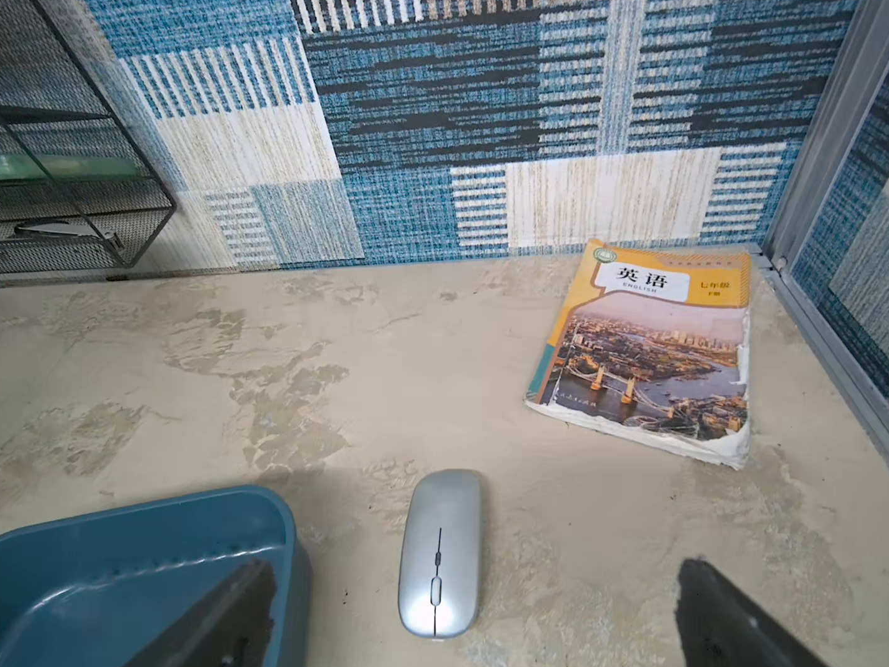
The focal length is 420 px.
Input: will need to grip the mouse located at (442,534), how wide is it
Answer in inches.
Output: about 2.2 in
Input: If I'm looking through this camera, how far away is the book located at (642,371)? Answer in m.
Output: about 0.402 m
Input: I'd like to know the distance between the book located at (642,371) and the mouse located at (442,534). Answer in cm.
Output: about 23.1 cm
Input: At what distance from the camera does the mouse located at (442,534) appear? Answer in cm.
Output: about 31.7 cm
